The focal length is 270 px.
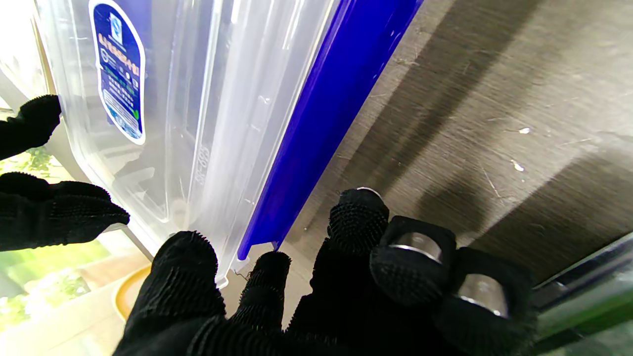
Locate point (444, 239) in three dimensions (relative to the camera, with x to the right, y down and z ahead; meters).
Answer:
(0.048, 0.018, 0.095)

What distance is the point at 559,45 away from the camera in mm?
81

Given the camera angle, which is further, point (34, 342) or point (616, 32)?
point (34, 342)

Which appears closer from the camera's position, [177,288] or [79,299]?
[177,288]

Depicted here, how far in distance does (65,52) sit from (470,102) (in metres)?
0.180

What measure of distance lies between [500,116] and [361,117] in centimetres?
5.3

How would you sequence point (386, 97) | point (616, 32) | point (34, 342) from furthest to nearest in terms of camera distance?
point (34, 342) > point (386, 97) > point (616, 32)

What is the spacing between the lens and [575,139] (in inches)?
3.43

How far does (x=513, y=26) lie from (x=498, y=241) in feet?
0.261

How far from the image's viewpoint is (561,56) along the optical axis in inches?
3.21

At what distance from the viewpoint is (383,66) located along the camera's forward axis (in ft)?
0.355

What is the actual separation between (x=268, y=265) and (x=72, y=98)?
13.6 cm

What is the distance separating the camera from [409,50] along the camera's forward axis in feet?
0.342

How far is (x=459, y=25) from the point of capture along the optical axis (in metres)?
0.093

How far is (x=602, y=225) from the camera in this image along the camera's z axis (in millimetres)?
91

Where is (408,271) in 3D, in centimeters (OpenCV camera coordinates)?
(3.2, 2.6, 8.6)

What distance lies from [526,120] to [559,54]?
0.069 feet

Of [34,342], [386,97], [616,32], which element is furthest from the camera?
[34,342]

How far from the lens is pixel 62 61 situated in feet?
0.430

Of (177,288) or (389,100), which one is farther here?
(389,100)

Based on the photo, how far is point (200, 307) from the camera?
3.49 inches

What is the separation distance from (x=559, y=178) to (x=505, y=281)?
0.141 ft

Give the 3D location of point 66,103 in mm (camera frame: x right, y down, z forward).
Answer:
(-133, -47, 147)
